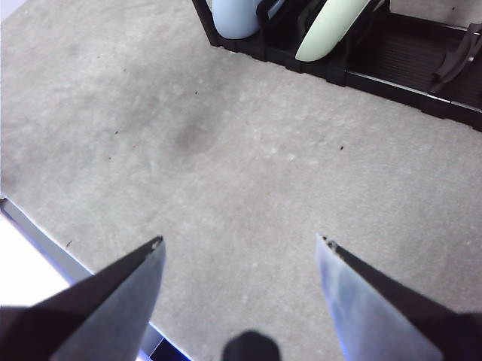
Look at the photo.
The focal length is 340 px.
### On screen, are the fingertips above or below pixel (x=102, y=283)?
The fingertips appear above pixel (x=102, y=283) in the shot.

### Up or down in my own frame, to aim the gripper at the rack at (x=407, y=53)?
Shift up.

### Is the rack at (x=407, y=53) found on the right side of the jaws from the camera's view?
yes

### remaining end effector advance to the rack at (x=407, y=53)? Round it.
31 centimeters or so.

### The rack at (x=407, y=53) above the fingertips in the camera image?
Yes.

